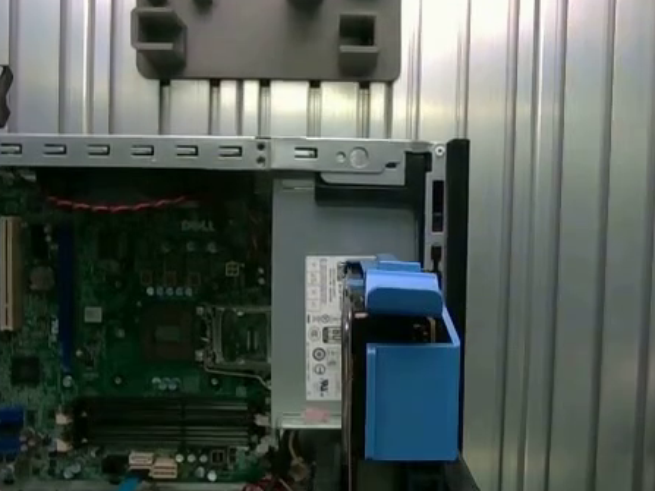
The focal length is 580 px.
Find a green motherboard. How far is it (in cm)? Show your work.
Location: (116, 339)
Edges: (114, 477), (116, 190)
Apparent size = √((116 - 114)² + (477 - 190)²) = 287 px
Real size ≈ 22.2 cm
Depth = focal length · real size / apparent size = 580 · 22.2 / 287 = 44.9 cm
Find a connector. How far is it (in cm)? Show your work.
Location: (9, 226)
Edges: (10, 217), (10, 330)
Apparent size = 330 - 217 = 113 px
Real size ≈ 8.5 cm
Depth = focal length · real size / apparent size = 580 · 8.5 / 113 = 43.6 cm
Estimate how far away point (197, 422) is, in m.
0.449
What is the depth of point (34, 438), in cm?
44.6
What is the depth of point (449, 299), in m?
0.301
